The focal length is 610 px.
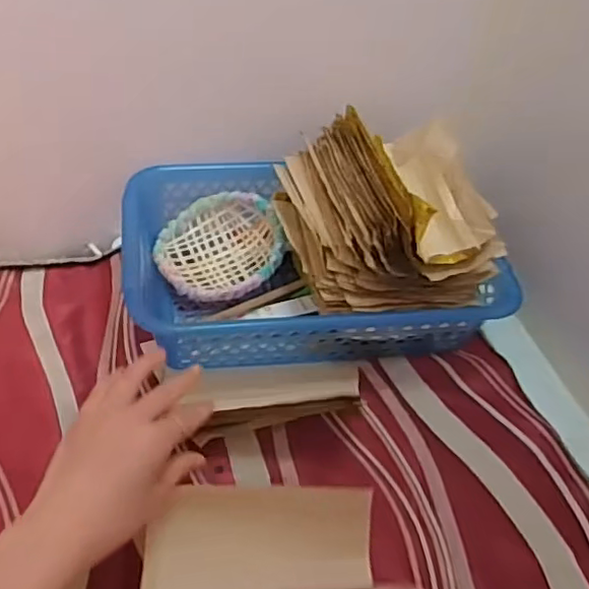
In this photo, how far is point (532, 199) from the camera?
0.627m

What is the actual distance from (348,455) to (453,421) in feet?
0.316

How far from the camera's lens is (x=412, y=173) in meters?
0.592

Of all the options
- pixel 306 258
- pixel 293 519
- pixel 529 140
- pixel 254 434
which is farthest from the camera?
pixel 529 140

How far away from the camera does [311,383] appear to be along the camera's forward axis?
52.1cm

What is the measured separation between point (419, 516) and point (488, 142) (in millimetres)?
402

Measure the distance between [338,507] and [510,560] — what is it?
127 mm

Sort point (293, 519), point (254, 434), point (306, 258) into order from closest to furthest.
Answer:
1. point (293, 519)
2. point (254, 434)
3. point (306, 258)

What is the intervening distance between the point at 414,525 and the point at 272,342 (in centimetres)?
17.1

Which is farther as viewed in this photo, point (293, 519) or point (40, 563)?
point (293, 519)

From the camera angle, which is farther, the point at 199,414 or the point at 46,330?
the point at 46,330

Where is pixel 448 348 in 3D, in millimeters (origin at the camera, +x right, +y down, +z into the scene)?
(135, 47, 576)

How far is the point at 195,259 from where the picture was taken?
2.024 feet

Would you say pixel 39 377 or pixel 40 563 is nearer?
pixel 40 563

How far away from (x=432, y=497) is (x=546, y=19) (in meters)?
0.428

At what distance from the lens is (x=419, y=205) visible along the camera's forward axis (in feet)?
1.610

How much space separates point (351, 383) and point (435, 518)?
4.55 inches

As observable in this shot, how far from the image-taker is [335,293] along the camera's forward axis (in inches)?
20.70

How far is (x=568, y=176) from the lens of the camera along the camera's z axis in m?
0.569

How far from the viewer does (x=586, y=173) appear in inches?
21.38

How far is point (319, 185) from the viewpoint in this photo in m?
0.561

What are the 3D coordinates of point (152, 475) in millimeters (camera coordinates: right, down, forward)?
(-86, 108, 366)

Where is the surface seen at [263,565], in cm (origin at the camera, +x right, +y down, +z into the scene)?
(-2.3, 17.5, 41.2)
